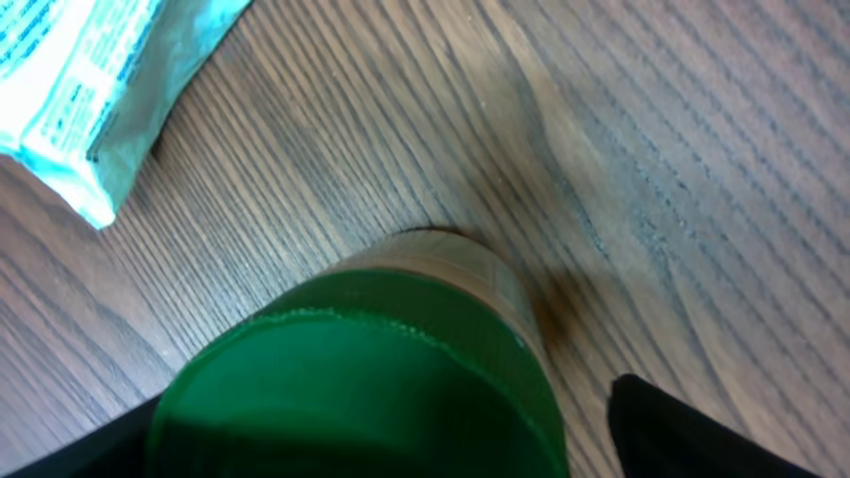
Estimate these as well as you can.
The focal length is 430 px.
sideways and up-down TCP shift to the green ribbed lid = Left by 0.6 cm / up by 3.1 cm
